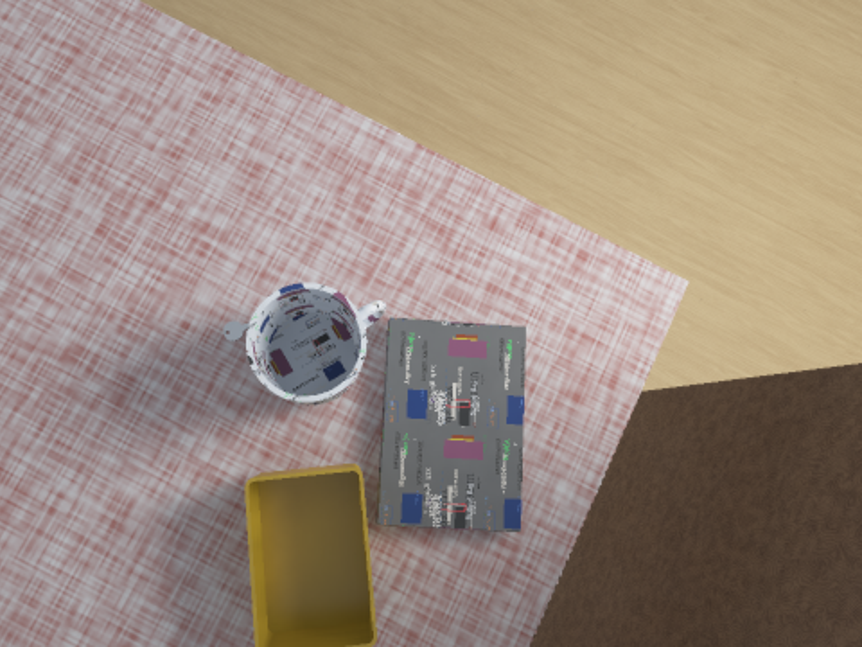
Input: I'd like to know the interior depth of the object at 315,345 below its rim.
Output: About 11.3 cm.
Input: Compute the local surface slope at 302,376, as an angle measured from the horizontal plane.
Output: About 0 deg.
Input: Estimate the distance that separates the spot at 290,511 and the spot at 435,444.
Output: About 15.2 cm.
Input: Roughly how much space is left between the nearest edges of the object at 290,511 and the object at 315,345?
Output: About 5.8 cm.
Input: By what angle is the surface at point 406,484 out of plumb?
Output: About 90 deg.
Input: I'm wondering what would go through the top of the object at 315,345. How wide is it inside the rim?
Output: About 8.9 cm.
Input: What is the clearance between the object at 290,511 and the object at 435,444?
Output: About 1.0 cm.
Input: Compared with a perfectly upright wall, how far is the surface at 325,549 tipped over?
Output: About 90 deg.
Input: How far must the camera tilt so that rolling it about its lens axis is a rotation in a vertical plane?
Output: About 78 deg.
